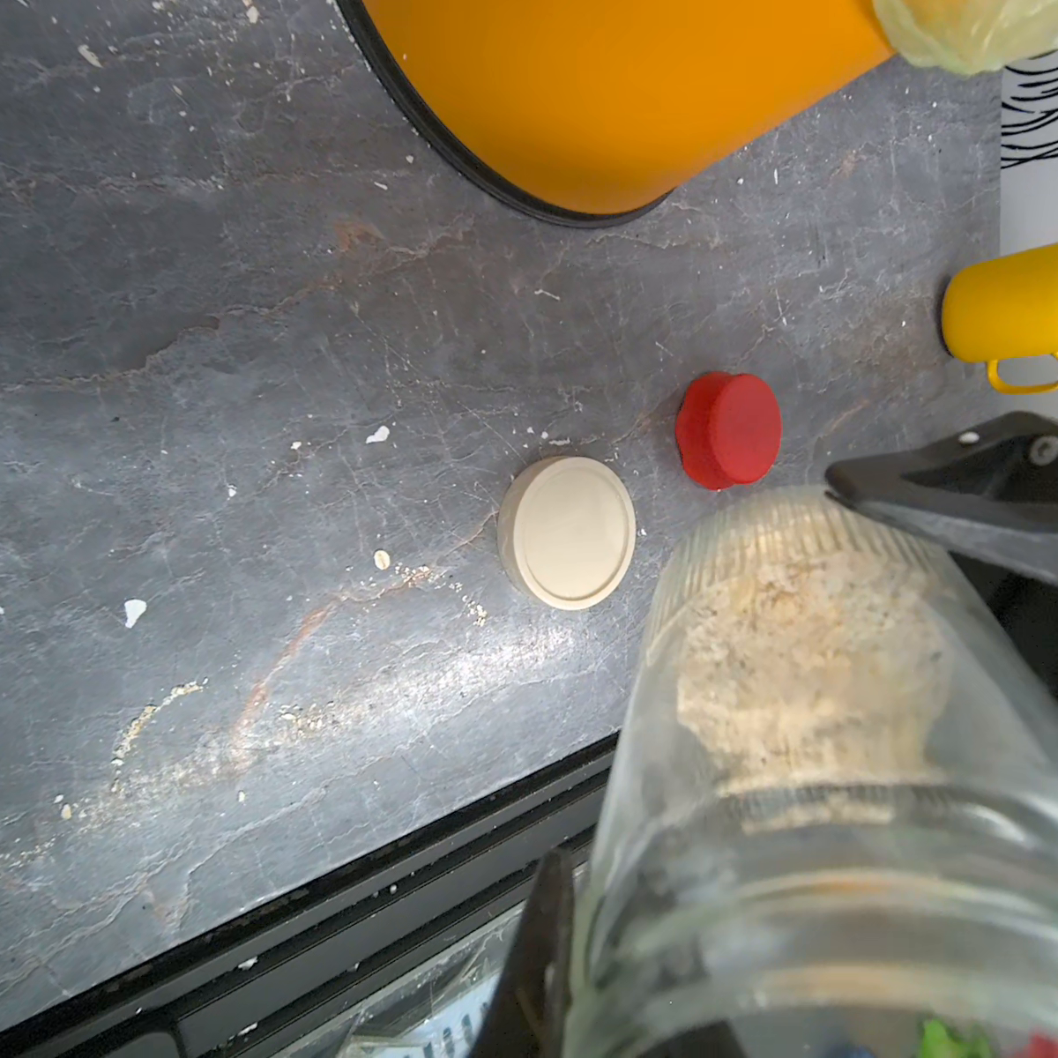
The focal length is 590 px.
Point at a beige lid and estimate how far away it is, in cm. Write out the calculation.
Pixel: (566, 516)
Edges: (566, 457), (566, 608)
Apparent size = 608 - 457 = 151 px
Actual size ≈ 7.7 cm
Depth = focal length × actual size / apparent size = 590 × 7.7 / 151 = 30.1 cm
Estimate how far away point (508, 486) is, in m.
0.32
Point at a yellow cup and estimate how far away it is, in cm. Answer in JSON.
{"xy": [1024, 302], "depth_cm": 47.8}
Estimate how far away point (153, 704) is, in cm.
23.9
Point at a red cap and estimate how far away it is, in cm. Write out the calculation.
Pixel: (731, 413)
Edges: (676, 431), (781, 431)
Apparent size = 781 - 676 = 105 px
Actual size ≈ 7.1 cm
Depth = focal length × actual size / apparent size = 590 × 7.1 / 105 = 39.9 cm
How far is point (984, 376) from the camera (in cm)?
59.8
